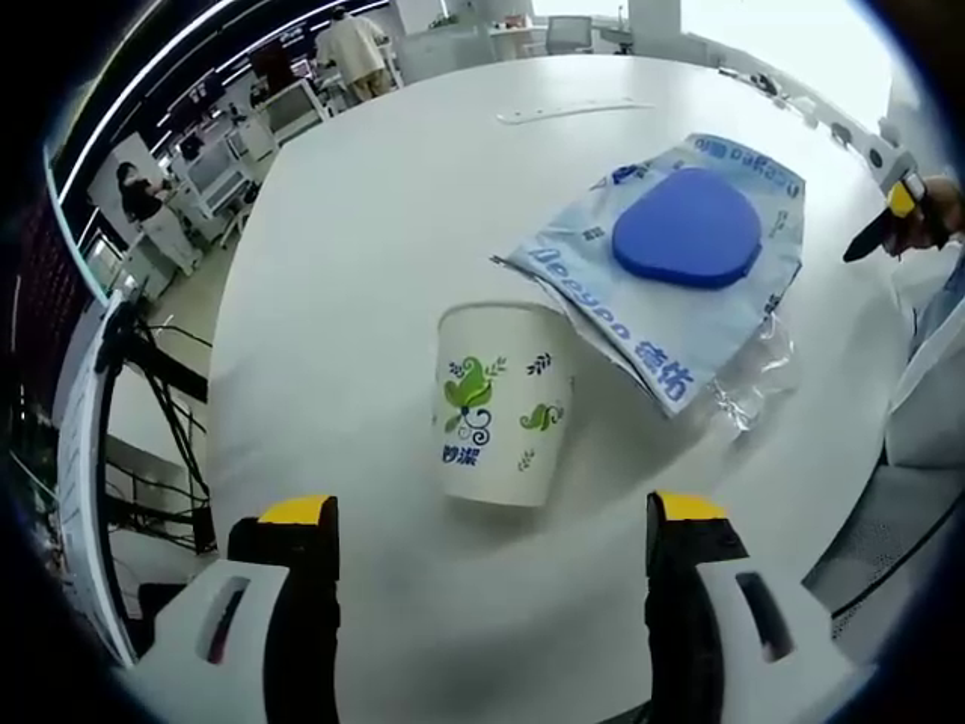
1. Judging by the image, how wide do you think the paper cup at column 502, row 401 is?
0.056 metres
2. Depth comparison between the plastic bag at column 649, row 320 and the white table at column 347, row 227: which is farther?
the white table
3. What is the true length of the paper cup at column 502, row 401, not its size in pixels?
0.080 metres
